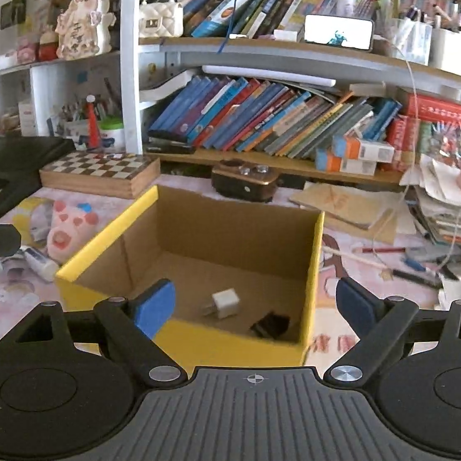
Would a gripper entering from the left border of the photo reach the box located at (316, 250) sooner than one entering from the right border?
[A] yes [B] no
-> [B] no
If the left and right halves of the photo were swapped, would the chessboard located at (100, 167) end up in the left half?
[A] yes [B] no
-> [B] no
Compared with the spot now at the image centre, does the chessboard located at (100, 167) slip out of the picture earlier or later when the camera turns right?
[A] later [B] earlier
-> [B] earlier
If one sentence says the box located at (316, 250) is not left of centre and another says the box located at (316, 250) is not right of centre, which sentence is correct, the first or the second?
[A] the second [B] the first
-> [B] the first
